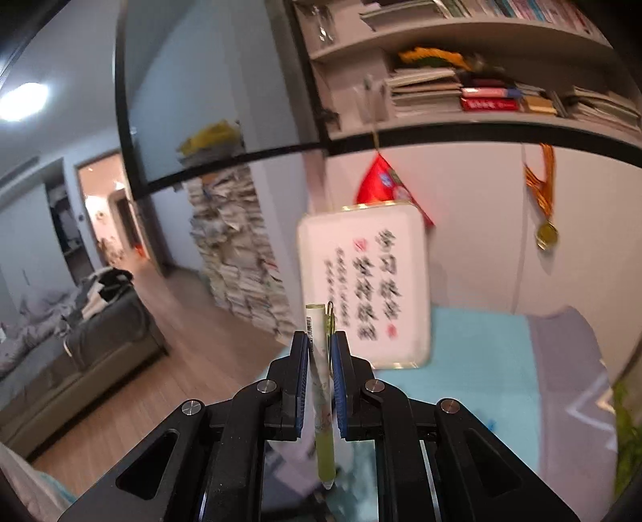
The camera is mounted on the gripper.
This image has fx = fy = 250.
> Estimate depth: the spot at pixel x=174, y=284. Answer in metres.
Depth: 2.460 metres.
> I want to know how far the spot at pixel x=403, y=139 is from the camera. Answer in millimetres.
Close to 506 millimetres.
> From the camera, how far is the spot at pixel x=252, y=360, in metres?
The spot at pixel x=252, y=360 sits about 1.173 metres away.
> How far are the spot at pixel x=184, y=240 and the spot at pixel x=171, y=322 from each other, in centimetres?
Around 106.0 centimetres, point to point.
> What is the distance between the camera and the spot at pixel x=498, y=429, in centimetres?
Approximately 19.7 centimetres.
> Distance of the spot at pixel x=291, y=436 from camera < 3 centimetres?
no
